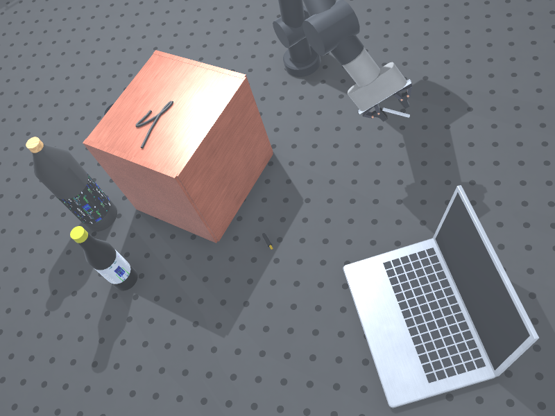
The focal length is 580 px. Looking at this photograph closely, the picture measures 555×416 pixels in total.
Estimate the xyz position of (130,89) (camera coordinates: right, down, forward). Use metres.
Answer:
(-0.326, -0.261, 1.272)

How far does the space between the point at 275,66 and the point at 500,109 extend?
1.989 ft

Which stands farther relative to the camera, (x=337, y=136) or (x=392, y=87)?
(x=337, y=136)

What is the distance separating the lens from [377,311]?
117.6cm

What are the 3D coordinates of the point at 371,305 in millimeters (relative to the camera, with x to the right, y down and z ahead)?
(193, 201, 1186)

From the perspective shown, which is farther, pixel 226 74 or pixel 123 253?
pixel 123 253

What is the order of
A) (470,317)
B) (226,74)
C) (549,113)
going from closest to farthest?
(470,317), (226,74), (549,113)

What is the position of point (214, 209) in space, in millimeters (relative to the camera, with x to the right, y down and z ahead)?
(-140, 2, 1286)

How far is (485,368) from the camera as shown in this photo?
1.078 m

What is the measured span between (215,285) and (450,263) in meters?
0.511

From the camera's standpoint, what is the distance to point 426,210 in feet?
4.214

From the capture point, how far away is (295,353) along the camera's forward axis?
117.8 cm

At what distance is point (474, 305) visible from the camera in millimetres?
1096

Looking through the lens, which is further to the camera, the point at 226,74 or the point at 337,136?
the point at 337,136

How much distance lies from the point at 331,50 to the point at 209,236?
497 millimetres

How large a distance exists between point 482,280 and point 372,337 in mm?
246

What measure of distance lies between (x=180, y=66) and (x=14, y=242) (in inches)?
25.21

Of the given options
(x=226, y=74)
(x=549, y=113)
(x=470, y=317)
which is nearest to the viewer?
(x=470, y=317)

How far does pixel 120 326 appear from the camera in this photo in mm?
1291

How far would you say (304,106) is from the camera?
1511 mm

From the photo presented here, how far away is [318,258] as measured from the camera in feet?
4.191

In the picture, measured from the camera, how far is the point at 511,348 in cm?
98.8

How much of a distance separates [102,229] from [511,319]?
3.156 feet
